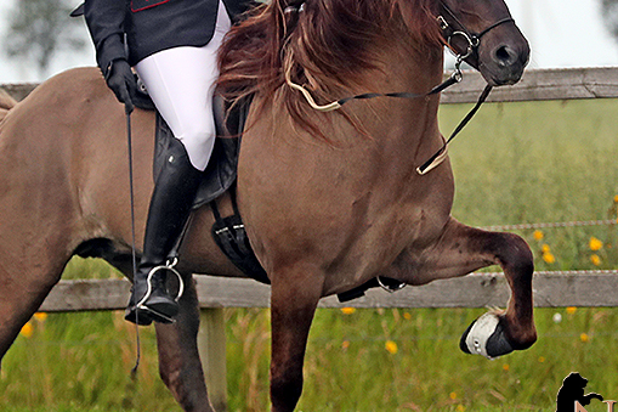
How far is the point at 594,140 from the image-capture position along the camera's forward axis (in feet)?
70.9

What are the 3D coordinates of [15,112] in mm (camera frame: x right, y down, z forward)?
(-1254, -399, 11230)

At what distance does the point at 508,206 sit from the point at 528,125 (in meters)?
9.20

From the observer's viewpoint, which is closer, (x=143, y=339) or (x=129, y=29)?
(x=129, y=29)

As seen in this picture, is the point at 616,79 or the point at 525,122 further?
the point at 525,122

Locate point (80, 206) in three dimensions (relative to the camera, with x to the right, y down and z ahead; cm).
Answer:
(-94, 0, 1079)

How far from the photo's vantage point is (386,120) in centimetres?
914

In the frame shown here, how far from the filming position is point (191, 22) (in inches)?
393

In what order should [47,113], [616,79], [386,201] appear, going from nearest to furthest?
[386,201] → [47,113] → [616,79]

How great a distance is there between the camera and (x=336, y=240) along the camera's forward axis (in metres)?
9.19

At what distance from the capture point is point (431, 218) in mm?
9370

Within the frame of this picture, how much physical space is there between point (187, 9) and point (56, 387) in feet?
18.6

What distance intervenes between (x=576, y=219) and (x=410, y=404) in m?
2.98

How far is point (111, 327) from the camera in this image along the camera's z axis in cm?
1620

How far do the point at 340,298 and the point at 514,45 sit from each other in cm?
221

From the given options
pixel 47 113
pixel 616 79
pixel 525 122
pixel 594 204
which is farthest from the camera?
pixel 525 122

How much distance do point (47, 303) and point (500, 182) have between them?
519 centimetres

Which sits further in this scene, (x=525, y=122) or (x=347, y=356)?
(x=525, y=122)

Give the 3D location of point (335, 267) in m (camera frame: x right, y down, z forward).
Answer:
(0.10, 0.22, 9.41)

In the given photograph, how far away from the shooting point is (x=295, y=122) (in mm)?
9339

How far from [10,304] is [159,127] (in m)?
1.49

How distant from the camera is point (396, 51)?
30.0 feet

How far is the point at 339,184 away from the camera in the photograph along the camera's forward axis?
913 centimetres
